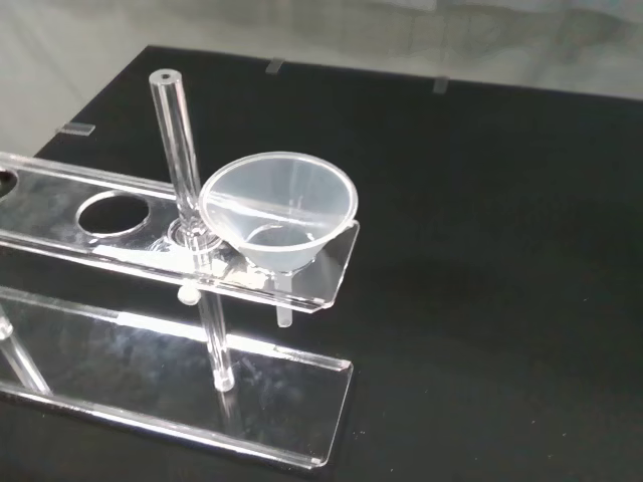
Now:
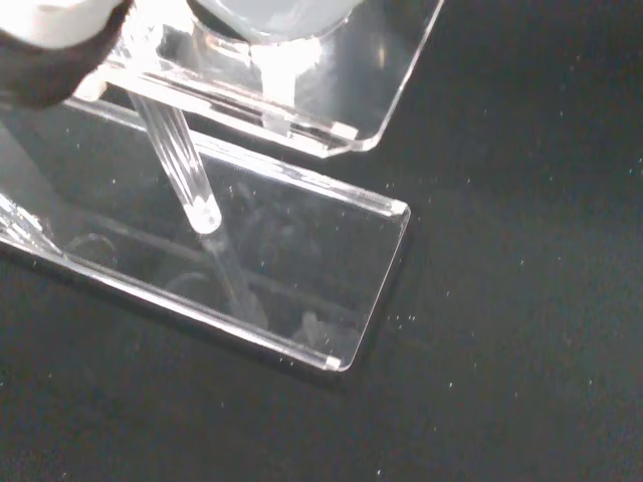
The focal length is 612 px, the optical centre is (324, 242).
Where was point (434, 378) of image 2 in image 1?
[379, 465]
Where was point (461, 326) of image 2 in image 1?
[392, 432]
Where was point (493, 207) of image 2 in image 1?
[402, 359]
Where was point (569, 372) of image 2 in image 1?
[459, 452]
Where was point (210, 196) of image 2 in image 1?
[229, 367]
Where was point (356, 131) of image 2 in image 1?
[323, 300]
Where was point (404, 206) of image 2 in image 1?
[349, 363]
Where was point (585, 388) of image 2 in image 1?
[470, 460]
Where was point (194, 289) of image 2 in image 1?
[221, 427]
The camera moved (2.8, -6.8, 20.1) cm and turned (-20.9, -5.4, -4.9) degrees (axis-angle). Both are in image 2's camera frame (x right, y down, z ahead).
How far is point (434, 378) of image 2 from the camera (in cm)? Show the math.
In image 1: (379, 465)
Lens distortion: small
With the camera's turn undone = (379, 465) rotated by (20.9, 5.4, 4.9) degrees = (424, 240)
Disparity in y = 240 - 378 = -138 px
Pixels from centre = 240 - 242 = -2 px
Depth = (focal length * move down - pixels from centre * move ahead) / disparity = (612 * (-6.8) - (-2) * 20.1) / (-138) = (-4161.6 - (-40.2)) / (-138) = -4121.4 / (-138) = 29.9 cm
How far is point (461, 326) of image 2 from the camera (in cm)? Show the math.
In image 1: (392, 432)
Lens distortion: small
With the camera's turn undone = (392, 432) rotated by (20.9, 5.4, 4.9) degrees = (441, 211)
Disparity in y = 211 - 326 = -115 px
Pixels from centre = 211 - 242 = -31 px
Depth = (focal length * move down - pixels from centre * move ahead) / disparity = (612 * (-6.8) - (-31) * 20.1) / (-115) = (-4161.6 - (-623.1)) / (-115) = -3538.5 / (-115) = 30.8 cm
